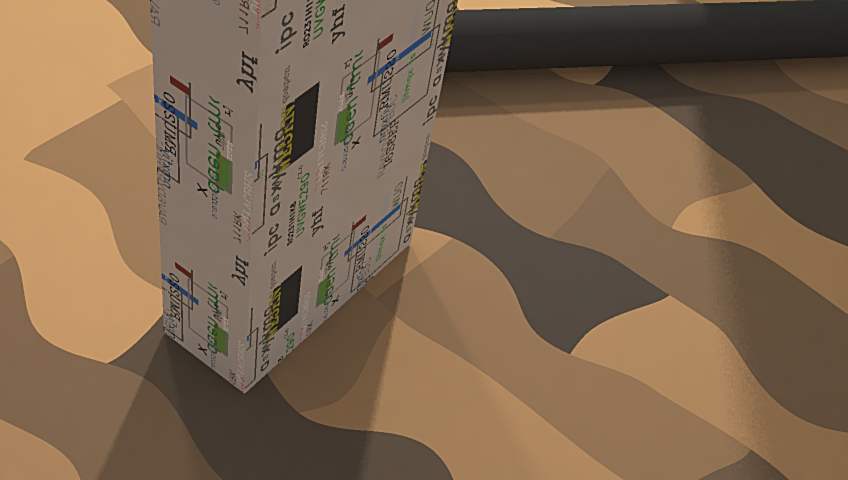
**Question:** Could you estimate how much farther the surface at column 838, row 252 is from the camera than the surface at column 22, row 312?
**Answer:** 69 mm

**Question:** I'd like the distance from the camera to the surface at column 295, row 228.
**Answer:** 353 mm

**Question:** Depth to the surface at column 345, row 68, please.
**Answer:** 324 mm

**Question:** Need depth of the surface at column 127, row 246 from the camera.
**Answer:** 423 mm

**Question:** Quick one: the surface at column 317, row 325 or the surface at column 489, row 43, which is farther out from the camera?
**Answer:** the surface at column 489, row 43

